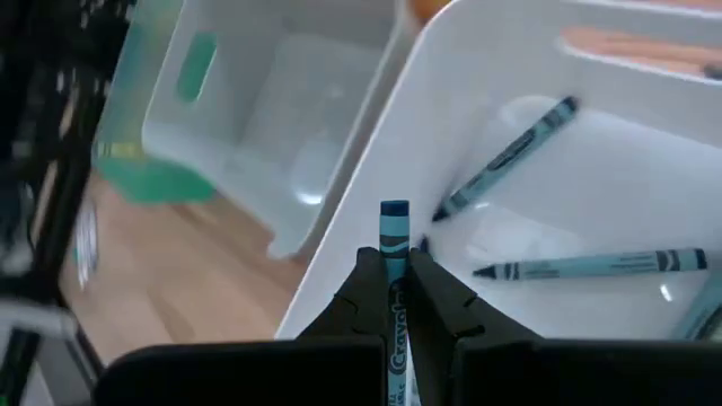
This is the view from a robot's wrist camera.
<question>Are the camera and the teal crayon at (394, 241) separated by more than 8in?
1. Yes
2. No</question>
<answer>2. No</answer>
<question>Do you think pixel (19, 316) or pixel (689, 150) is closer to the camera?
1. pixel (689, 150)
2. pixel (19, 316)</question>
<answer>1. pixel (689, 150)</answer>
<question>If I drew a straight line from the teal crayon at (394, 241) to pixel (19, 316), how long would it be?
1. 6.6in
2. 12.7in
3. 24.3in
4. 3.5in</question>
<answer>3. 24.3in</answer>
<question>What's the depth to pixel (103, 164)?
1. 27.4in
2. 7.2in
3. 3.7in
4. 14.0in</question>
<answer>4. 14.0in</answer>
